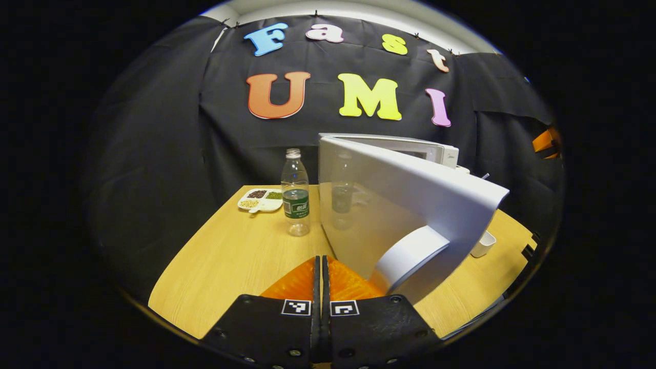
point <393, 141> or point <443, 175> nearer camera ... Point <443, 175>.
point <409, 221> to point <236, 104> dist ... 0.806 m.
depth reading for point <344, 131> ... 0.714 m.
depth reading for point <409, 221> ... 0.109 m.
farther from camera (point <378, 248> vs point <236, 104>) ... Point <236, 104>.
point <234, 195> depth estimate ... 0.558 m.
